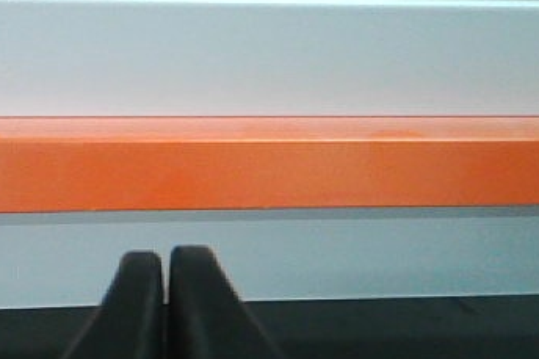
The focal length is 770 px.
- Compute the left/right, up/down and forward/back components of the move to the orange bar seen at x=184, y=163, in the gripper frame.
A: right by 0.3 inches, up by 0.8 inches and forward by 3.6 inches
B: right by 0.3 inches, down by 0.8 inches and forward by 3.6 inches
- B
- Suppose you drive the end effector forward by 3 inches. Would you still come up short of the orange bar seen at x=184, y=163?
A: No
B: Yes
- B
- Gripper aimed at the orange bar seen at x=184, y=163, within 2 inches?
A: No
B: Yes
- B
